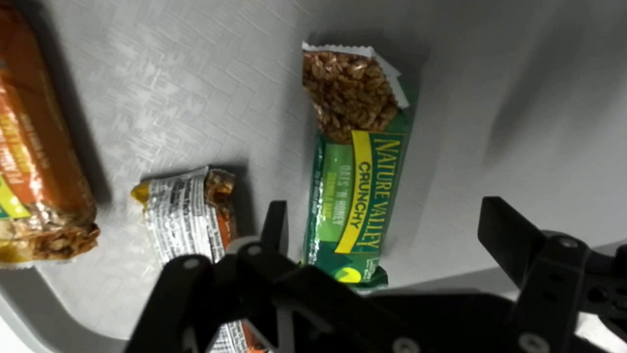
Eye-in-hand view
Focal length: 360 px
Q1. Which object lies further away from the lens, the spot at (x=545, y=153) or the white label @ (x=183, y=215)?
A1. spot at (x=545, y=153)

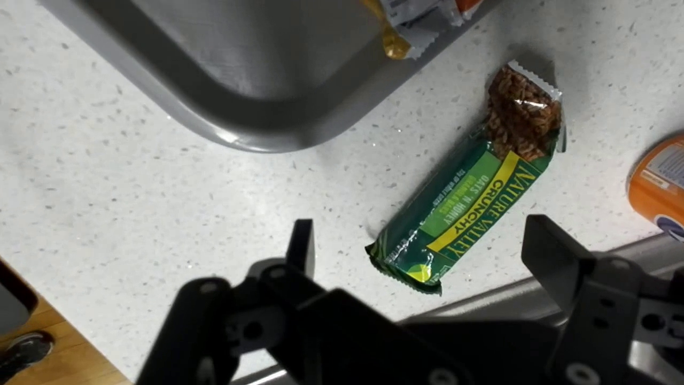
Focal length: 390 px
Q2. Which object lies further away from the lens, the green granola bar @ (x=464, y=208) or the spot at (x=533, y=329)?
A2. green granola bar @ (x=464, y=208)

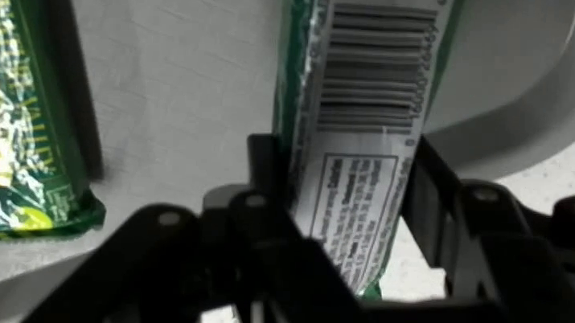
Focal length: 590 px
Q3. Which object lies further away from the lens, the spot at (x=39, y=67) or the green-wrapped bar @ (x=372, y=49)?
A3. spot at (x=39, y=67)

